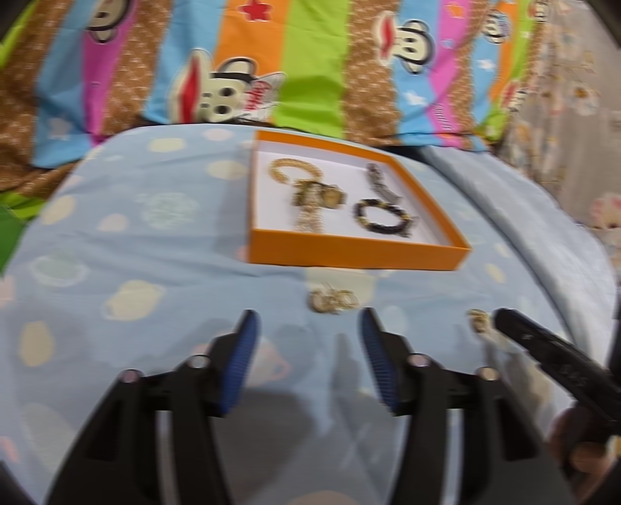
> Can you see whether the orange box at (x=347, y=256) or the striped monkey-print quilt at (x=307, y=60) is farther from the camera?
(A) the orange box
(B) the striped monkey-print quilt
(B)
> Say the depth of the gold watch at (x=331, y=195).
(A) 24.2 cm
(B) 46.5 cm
(A)
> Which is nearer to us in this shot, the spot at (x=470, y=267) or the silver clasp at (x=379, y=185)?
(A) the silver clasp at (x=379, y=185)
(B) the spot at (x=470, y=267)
(B)
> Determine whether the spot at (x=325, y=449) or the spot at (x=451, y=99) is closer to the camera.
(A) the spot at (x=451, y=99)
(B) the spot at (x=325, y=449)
(B)
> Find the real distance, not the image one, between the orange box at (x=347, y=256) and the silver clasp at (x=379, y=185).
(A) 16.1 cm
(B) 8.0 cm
(A)
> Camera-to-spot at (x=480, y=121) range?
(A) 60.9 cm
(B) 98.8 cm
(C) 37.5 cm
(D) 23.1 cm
(A)
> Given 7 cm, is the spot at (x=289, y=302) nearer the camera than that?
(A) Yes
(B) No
(B)
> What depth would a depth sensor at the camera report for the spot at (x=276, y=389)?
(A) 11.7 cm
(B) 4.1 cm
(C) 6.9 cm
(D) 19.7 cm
(A)
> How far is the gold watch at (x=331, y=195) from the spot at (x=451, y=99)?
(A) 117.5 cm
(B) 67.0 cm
(B)
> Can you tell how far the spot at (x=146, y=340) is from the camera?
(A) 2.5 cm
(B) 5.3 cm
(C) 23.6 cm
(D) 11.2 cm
(D)
